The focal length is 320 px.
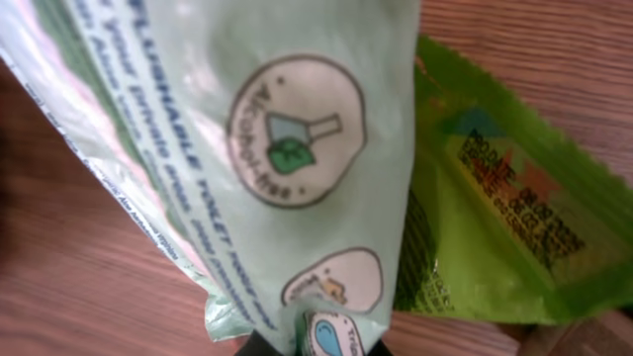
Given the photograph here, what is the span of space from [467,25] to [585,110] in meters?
0.069

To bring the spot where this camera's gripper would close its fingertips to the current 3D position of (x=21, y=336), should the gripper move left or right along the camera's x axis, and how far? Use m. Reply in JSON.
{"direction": "left", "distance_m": 0.224}

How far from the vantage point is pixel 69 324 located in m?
0.232

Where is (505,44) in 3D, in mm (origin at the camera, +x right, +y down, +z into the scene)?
(88, -63, 148)

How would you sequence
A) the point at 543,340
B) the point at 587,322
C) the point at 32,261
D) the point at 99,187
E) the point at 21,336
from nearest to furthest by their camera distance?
the point at 587,322 < the point at 543,340 < the point at 99,187 < the point at 32,261 < the point at 21,336

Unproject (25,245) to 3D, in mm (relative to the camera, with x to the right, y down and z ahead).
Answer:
(-201, 46, 218)

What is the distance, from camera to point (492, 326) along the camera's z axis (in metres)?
0.185

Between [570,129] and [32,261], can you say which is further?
[32,261]

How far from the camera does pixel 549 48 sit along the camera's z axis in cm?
14.6

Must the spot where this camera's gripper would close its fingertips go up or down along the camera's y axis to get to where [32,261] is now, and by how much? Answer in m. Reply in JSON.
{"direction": "down", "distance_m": 0.024}

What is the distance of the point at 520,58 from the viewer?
5.85 inches

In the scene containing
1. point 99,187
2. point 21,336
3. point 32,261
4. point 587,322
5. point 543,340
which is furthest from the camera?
point 21,336

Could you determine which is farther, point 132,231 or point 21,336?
point 21,336

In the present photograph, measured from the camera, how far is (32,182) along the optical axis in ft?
0.671

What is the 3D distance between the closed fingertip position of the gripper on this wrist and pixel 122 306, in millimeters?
192

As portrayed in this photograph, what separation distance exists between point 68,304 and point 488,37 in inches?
12.24

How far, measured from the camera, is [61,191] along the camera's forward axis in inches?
7.99

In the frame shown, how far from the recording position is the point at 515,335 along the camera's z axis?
0.185 m

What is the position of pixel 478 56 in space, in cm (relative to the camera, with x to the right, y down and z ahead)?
(7.6, -5.8, 15.1)

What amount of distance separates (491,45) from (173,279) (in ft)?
0.739

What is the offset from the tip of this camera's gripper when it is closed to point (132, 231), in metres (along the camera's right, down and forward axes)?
(-0.117, 0.000, 0.108)

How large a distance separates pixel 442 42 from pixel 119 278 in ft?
0.795

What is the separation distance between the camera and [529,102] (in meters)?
0.153

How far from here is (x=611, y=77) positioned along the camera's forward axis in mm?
145

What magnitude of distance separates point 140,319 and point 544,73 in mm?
282
